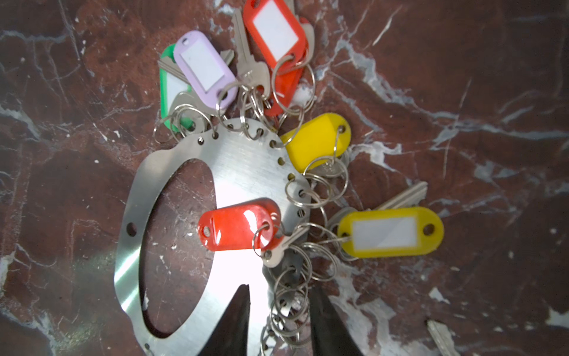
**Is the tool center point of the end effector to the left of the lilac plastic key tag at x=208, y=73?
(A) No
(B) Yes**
A

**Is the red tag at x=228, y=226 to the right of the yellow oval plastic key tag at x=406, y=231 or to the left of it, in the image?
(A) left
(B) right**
A

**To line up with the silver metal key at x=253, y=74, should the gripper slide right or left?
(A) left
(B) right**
A

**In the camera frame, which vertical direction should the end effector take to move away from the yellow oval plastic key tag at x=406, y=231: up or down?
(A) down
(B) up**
A

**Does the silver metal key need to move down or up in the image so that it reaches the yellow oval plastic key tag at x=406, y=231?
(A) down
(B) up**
A

